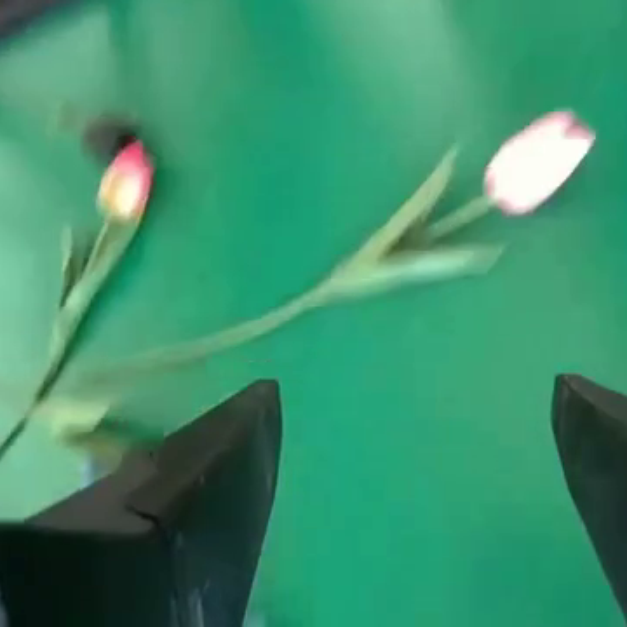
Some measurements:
<question>Is the gripper going to be short of the stem located at [476, 208] even after moving 40 centimetres in the direction it points?</question>
<answer>no</answer>
<question>How far apart sideways are the gripper tips and the stem located at [476, 208], and in what direction?</question>
<answer>It's 5.7 centimetres right.</answer>
